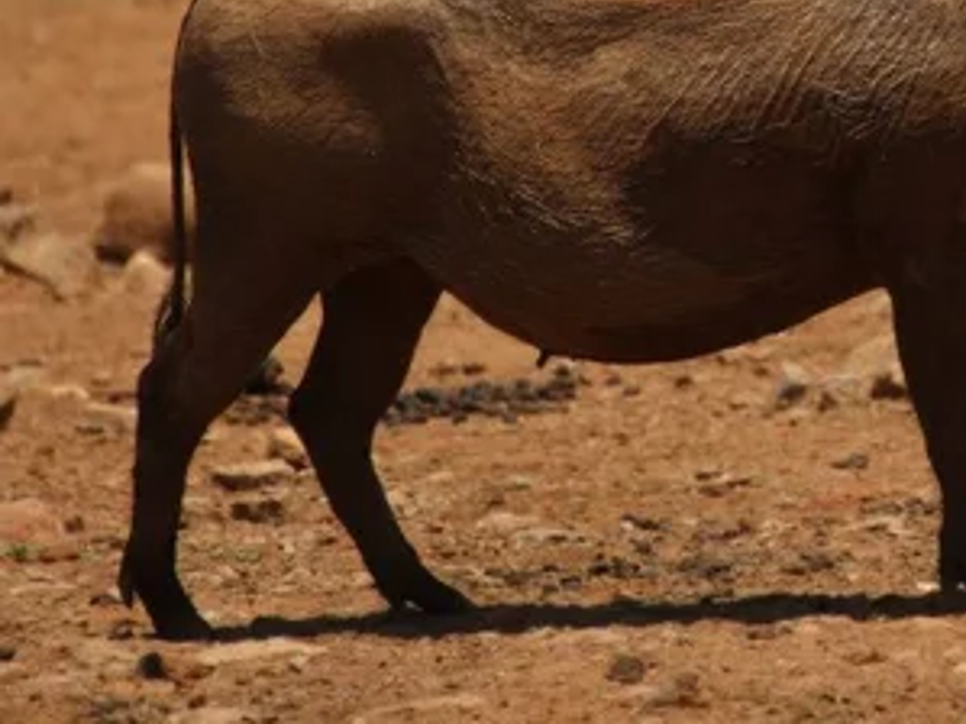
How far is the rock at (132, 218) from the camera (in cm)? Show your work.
Edges: (130, 167), (130, 259)
Actual size ≈ 27.2 cm
Size in the image = 259 - 167 = 92 px
Focal length ≈ 8110 px
Distance = focal length * actual size / size in the image = 8110 * 27.2 / 92 = 2397.7 cm
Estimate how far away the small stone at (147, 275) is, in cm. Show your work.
Edges: (122, 266), (166, 288)
Actual size ≈ 14.4 cm
Size in the image = sqrt((166 - 122)^2 + (288 - 266)^2) = 49 px
Distance = focal length * actual size / size in the image = 8110 * 14.4 / 49 = 2383.3 cm
